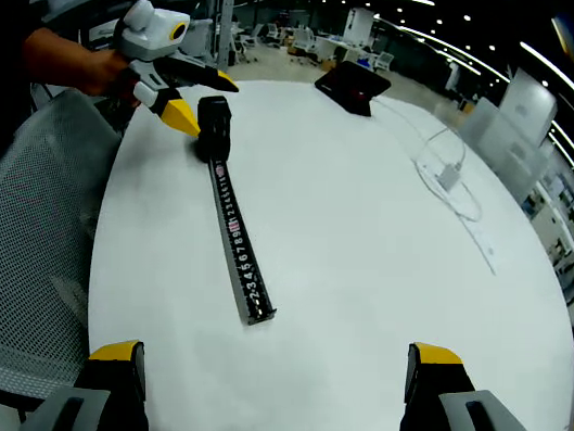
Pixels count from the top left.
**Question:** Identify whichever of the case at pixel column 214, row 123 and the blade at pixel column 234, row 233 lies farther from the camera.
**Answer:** case

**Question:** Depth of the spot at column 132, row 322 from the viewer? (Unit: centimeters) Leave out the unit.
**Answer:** 15.8

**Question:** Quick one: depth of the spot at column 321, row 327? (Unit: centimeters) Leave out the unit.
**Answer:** 19.3

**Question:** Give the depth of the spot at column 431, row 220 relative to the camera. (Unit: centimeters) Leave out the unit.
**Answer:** 32.1

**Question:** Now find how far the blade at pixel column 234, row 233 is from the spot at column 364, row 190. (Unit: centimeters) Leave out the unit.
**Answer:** 20.3

